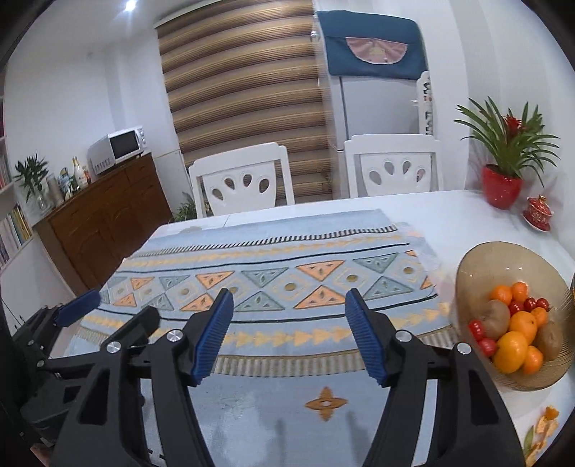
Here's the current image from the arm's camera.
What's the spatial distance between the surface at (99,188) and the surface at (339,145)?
1.506 m
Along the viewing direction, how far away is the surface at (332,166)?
1.533 m
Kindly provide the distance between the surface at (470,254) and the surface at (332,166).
1.388 m
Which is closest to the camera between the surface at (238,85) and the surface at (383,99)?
the surface at (383,99)
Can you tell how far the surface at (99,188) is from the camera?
1.028 m
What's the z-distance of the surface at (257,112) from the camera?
1.581 m
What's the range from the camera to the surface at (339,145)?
1.088 m
